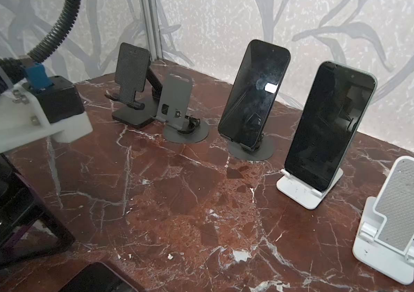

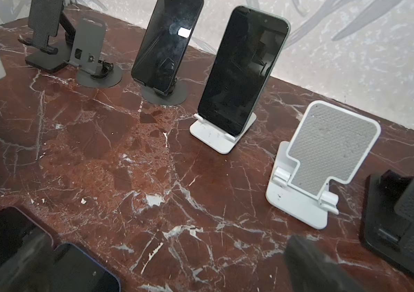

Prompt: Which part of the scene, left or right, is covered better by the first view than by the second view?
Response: Left

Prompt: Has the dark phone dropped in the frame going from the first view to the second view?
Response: No

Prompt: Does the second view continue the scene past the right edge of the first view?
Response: Yes

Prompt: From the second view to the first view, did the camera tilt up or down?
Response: Up

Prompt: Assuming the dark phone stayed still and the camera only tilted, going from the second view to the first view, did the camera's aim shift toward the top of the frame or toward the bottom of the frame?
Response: Toward the top of the frame

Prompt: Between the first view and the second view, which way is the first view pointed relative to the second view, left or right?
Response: Left

